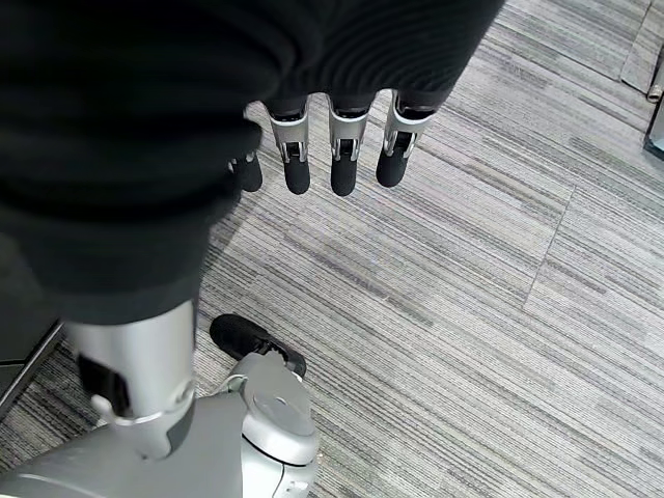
The spot at (493, 181) is at a depth of 26.1 inches.
The spot at (315, 226) lies at a distance from the spot at (493, 181) of about 14.5 inches.
From the lens, the spot at (275, 86) is about 2.8 inches away.
Looking at the spot at (588, 30) and the spot at (480, 453), the camera sits closer to the spot at (480, 453).
The spot at (275, 86) lies at a distance from the spot at (480, 453) of about 25.3 inches.
Looking through the camera, the spot at (495, 38) is about 29.8 inches away.
